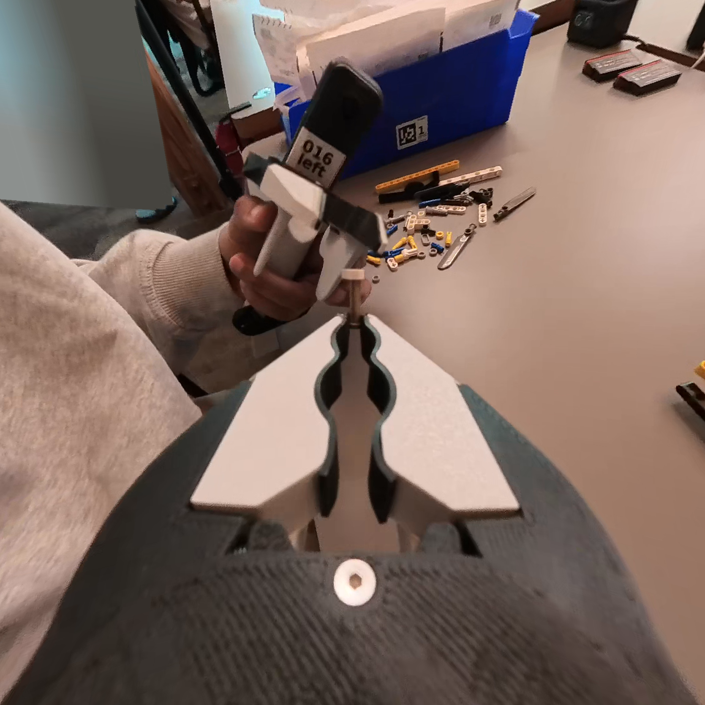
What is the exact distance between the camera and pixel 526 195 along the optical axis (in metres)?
0.35

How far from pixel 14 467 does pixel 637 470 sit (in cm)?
35.4

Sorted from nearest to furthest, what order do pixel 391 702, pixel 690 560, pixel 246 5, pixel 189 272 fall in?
pixel 391 702 → pixel 690 560 → pixel 189 272 → pixel 246 5

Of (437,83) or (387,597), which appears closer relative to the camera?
(387,597)

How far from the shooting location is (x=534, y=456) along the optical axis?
0.07 metres

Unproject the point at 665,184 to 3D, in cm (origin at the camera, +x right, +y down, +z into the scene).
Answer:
(30.3, -16.3, 32.3)

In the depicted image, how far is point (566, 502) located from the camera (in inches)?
2.56

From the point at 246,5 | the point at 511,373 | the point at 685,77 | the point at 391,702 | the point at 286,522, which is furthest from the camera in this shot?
the point at 246,5

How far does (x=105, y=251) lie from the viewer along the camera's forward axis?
189.4 centimetres

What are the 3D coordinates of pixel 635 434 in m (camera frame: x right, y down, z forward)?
(0.183, 0.052, 0.218)

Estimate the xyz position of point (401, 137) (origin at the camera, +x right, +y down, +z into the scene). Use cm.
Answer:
(6.2, -27.0, 42.2)

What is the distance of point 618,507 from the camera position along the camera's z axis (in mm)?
199

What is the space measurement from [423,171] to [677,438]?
35.7 cm

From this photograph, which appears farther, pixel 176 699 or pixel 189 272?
pixel 189 272

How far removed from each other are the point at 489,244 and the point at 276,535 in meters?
0.34

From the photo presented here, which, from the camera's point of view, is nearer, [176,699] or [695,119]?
[176,699]

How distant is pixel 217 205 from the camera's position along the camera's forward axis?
1798 mm

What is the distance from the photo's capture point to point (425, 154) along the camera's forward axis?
44.3 centimetres

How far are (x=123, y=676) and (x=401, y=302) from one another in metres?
0.30

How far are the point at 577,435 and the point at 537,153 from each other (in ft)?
1.11

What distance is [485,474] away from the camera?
0.229 feet

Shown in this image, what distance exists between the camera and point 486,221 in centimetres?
34.6

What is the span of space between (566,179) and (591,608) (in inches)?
16.76
